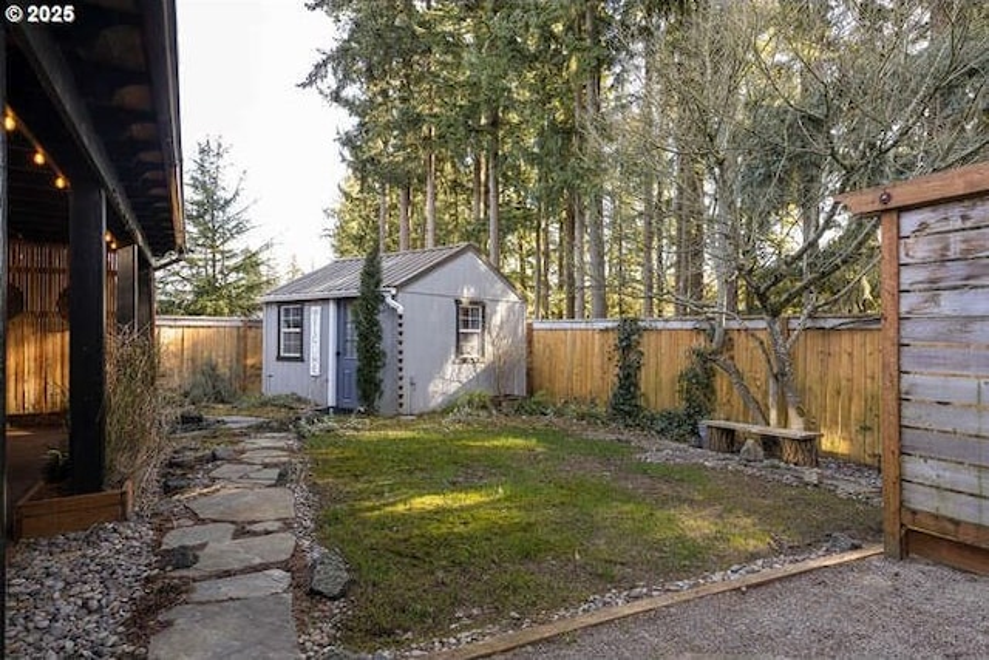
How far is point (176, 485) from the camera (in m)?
5.184
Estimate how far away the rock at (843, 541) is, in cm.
410.2
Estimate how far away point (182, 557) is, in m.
3.500
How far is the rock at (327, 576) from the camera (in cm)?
320.3
